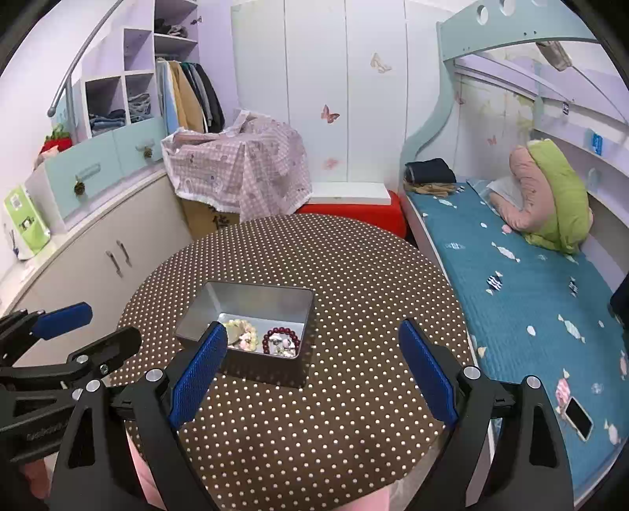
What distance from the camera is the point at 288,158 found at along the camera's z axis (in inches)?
51.04

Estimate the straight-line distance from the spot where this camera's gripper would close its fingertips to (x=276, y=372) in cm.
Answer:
12.9

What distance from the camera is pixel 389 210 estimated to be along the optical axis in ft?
4.66

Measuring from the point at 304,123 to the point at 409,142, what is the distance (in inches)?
29.12

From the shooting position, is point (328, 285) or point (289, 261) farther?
point (289, 261)

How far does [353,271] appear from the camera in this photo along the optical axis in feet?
1.32

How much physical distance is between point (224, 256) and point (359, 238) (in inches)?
10.73

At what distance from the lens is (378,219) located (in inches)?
57.66

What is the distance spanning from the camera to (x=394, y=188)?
169.0 cm

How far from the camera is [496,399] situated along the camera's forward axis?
51 mm

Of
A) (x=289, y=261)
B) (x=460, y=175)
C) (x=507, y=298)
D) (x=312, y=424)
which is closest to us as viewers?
(x=312, y=424)

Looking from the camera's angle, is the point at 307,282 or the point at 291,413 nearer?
the point at 291,413

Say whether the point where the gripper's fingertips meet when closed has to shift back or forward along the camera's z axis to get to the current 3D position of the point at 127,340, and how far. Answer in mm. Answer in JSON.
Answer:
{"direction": "back", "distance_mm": 22}

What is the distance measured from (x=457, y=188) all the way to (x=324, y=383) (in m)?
1.72

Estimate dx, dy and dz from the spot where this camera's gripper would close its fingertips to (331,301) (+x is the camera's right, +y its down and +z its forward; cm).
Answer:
(3.1, 2.2, 22.3)

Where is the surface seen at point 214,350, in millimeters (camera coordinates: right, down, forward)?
(-42, 39, 96)

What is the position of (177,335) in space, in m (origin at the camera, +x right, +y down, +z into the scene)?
(-0.145, 0.081, 0.229)

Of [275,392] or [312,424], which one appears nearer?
[312,424]

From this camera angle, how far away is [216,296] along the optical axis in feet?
1.03

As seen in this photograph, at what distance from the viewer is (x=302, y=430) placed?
206mm

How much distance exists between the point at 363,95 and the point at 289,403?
169.5 centimetres

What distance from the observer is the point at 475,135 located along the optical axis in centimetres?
128.2

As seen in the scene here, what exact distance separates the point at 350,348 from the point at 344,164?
1.59m

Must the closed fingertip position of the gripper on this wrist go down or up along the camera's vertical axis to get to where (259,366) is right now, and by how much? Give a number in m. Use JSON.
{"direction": "down", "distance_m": 0.071}

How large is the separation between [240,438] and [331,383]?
0.394 ft

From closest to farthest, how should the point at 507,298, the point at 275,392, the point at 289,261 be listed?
the point at 275,392 → the point at 289,261 → the point at 507,298

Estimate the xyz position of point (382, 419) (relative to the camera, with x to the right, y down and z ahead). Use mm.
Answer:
(76, 164, 207)
